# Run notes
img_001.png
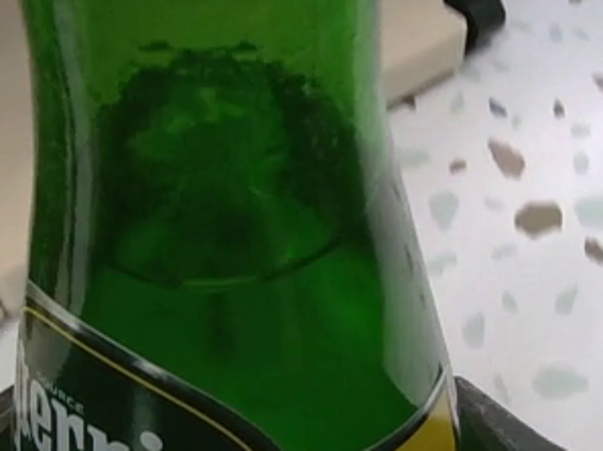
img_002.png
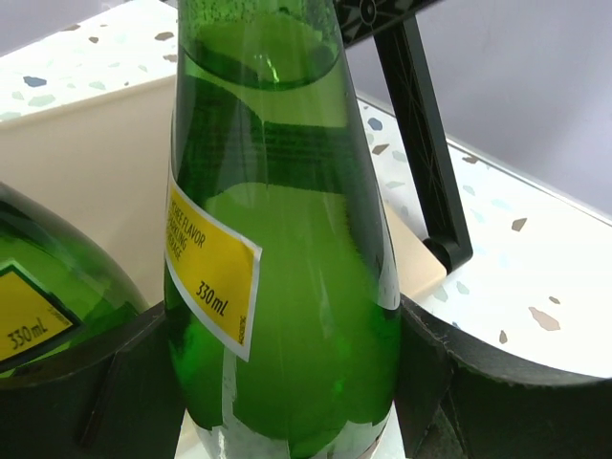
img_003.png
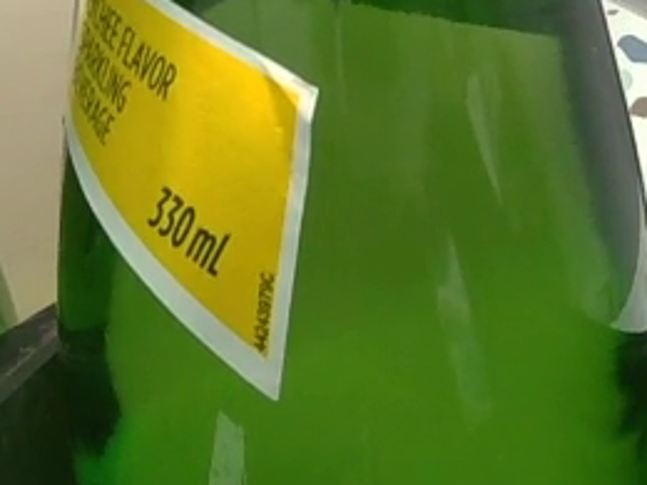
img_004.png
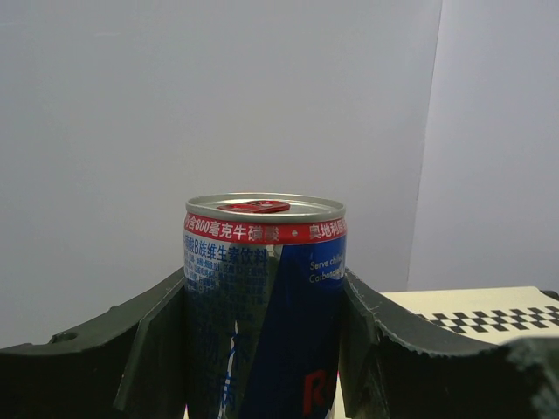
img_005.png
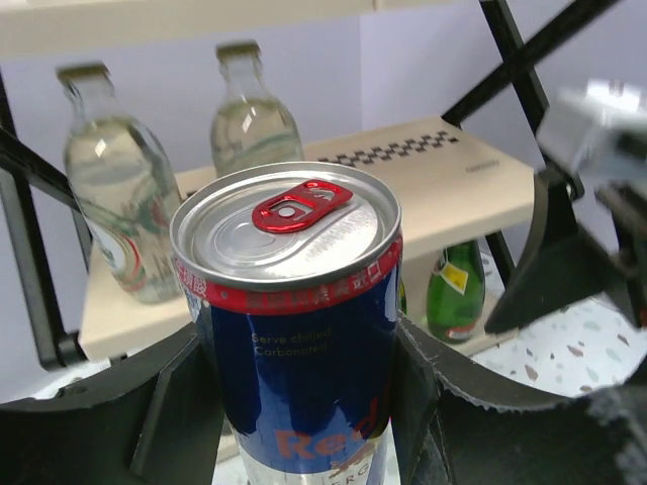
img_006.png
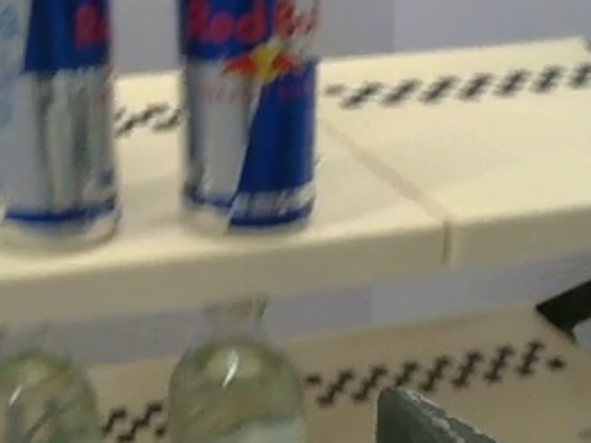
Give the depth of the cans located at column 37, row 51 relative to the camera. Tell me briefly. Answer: 29.0 cm from the camera.
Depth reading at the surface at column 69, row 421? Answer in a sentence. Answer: I'd say 38.0 cm.
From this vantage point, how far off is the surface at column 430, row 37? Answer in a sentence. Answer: Its depth is about 85.1 cm.
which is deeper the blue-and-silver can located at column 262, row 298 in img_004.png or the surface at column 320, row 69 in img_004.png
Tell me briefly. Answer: The surface at column 320, row 69 in img_004.png, I'd say.
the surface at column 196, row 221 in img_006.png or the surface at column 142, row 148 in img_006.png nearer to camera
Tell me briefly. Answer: The surface at column 196, row 221 in img_006.png, it seems.
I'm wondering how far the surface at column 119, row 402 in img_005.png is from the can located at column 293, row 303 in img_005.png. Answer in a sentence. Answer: That's roughly 3.3 cm.
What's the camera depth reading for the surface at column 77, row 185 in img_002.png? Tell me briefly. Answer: 23.2 cm from the camera.
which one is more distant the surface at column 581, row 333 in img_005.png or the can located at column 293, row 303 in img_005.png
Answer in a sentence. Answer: The farther one is the surface at column 581, row 333 in img_005.png.
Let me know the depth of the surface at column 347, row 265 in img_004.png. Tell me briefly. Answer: Depth: 64.1 cm.
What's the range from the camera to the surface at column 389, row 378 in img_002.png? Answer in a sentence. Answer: I'd estimate 10.1 cm.
